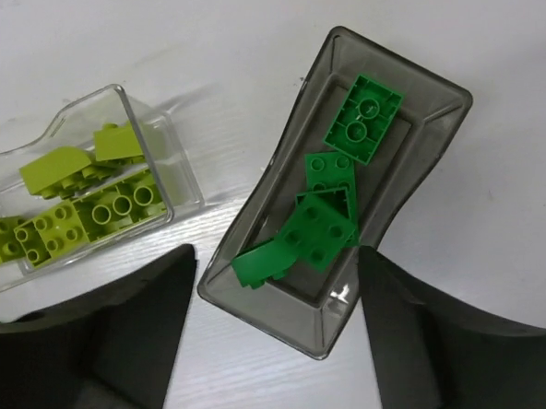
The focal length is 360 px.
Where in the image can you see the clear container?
(184, 188)

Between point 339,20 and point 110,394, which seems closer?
point 110,394

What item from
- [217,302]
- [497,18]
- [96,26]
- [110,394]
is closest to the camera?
[110,394]

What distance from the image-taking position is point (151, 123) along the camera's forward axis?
258 millimetres

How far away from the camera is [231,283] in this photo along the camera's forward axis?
0.702 feet

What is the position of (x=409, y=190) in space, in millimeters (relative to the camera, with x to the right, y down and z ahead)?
(74, -8, 193)

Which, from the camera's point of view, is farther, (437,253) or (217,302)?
(437,253)

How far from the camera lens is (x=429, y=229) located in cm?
24.2

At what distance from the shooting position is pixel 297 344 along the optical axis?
19.3cm

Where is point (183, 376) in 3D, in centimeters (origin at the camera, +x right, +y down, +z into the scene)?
(-6.7, 12.8, 27.0)

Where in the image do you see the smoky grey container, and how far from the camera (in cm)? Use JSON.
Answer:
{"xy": [263, 303], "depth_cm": 22.1}

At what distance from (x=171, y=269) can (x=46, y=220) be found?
0.171 meters

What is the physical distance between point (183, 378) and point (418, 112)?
0.251 m

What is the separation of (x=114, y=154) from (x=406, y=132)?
0.189 m

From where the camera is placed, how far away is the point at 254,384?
26.4 cm

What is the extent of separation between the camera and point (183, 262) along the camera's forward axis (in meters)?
0.135

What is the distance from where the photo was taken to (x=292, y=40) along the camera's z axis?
0.245 metres

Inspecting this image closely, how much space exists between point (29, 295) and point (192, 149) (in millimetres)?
169

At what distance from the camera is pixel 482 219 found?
0.237 metres
